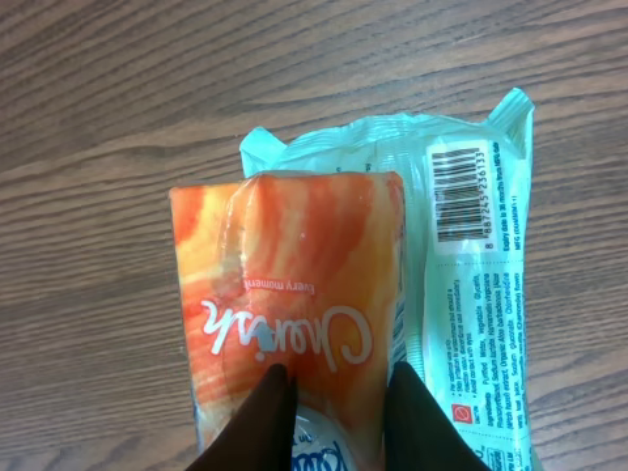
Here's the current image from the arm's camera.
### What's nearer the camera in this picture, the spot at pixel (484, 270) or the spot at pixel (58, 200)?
the spot at pixel (484, 270)

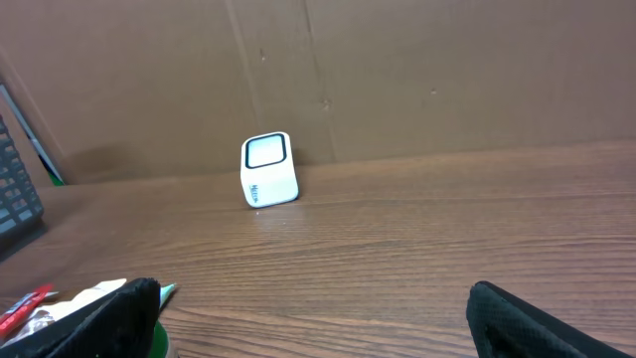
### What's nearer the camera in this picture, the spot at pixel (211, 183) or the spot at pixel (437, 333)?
the spot at pixel (437, 333)

